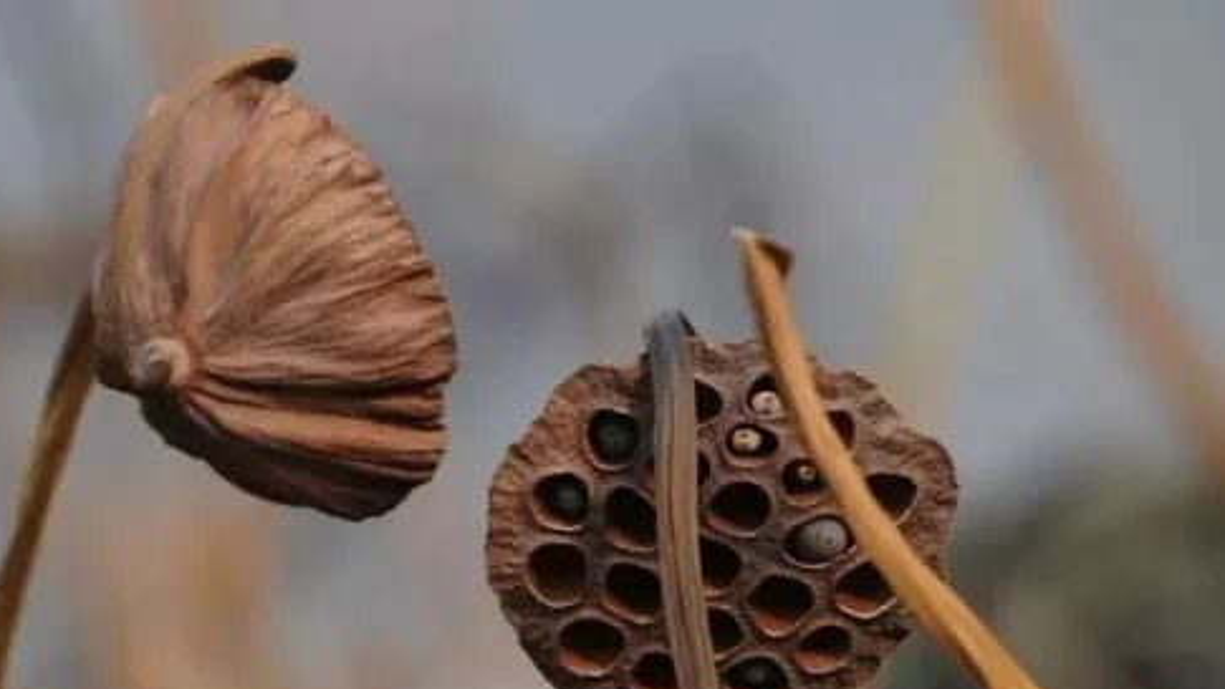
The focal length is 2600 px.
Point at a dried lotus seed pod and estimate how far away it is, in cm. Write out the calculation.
Pixel: (274, 296)
Endpoints: (183, 89), (370, 513)
Span in pixels = sqrt((370 - 183)^2 + (513 - 89)^2) = 463 px
Real span ≈ 9.0 cm
Depth = focal length * real span / span in pixels = 2600 * 9.0 / 463 = 50.5 cm
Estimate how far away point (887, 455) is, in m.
0.587
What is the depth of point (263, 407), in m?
0.502
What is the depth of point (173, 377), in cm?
48.4
